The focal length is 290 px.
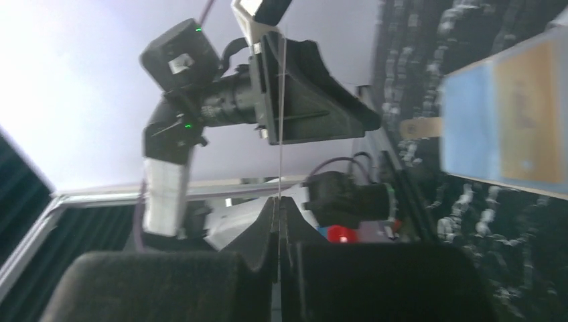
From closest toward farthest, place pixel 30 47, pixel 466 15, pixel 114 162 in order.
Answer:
pixel 466 15 < pixel 30 47 < pixel 114 162

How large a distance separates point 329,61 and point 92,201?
0.754 meters

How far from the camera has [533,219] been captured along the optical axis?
0.672 ft

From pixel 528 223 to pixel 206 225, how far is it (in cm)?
44.2

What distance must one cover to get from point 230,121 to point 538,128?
26.9cm

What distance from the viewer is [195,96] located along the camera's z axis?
33.3 cm

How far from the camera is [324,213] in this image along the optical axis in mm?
463

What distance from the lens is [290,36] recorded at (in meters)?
0.600

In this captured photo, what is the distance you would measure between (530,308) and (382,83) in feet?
1.305

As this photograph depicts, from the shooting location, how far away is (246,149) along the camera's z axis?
0.791m

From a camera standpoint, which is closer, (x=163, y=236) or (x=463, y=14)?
(x=463, y=14)

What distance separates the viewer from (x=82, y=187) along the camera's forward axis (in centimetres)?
85.4

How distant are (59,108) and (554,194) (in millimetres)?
893

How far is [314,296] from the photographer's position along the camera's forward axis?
37mm

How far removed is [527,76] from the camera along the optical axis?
18.7cm

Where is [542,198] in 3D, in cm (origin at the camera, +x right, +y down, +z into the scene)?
(17.6, 2.3, 19.6)

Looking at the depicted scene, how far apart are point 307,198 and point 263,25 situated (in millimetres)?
278

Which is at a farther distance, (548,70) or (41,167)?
(41,167)

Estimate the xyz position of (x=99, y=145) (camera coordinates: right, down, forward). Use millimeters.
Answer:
(-488, -49, 760)

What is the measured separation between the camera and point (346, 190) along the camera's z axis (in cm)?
46.3

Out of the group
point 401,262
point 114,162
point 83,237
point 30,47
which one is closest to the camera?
point 401,262

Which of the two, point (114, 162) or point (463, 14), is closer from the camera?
point (463, 14)

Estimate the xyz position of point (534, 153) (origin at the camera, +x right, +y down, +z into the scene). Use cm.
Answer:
(16.1, -0.7, 18.5)
